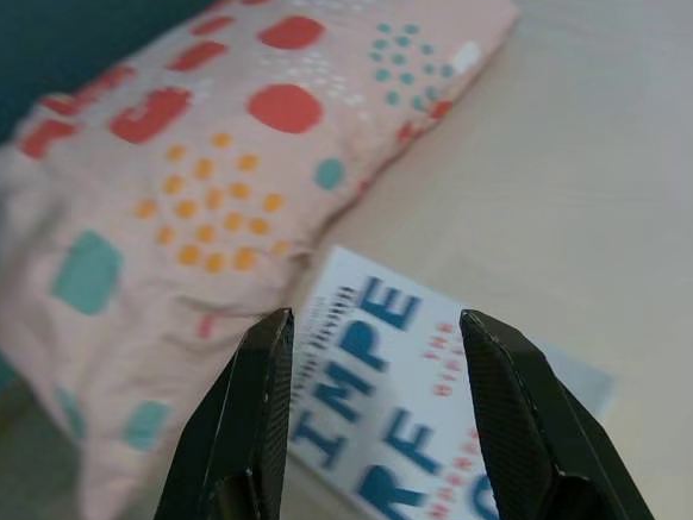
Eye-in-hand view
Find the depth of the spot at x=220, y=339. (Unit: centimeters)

33.9 centimeters, roughly.

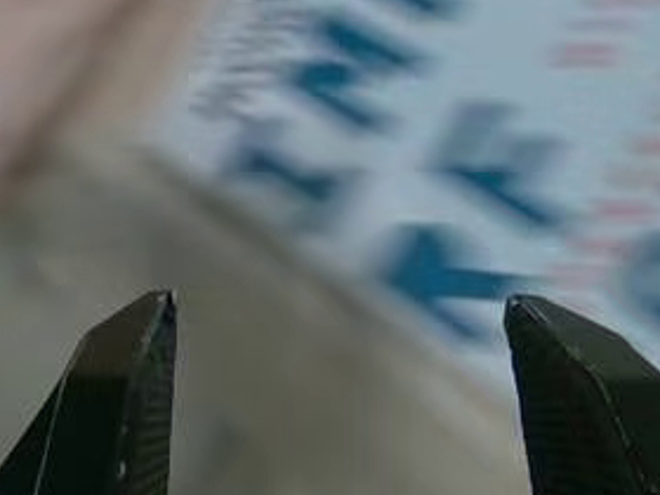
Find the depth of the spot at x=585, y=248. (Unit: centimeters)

25.4 centimeters, roughly.

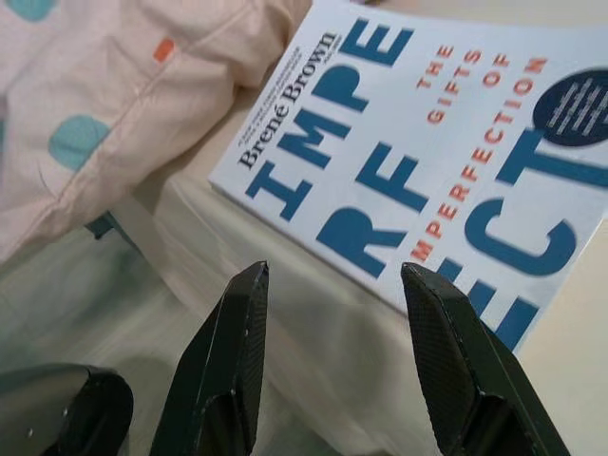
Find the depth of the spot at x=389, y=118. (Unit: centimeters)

20.4 centimeters, roughly.

